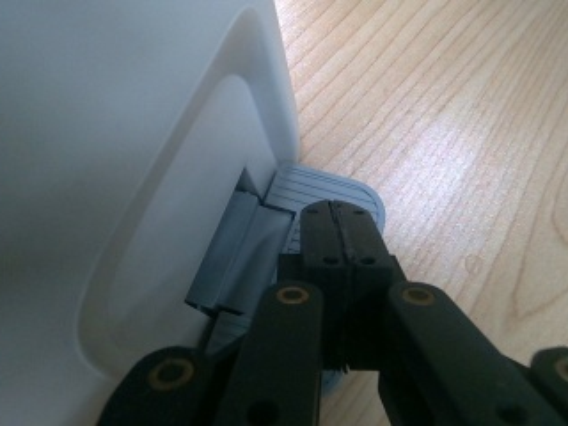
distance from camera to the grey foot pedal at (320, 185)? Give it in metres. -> Roughly 0.106m
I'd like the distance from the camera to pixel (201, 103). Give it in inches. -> Roughly 2.6in
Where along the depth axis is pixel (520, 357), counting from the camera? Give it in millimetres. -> Roughly 100mm
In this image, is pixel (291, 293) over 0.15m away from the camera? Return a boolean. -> False
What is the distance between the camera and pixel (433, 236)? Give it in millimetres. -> Roughly 117mm
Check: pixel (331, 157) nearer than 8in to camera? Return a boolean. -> True
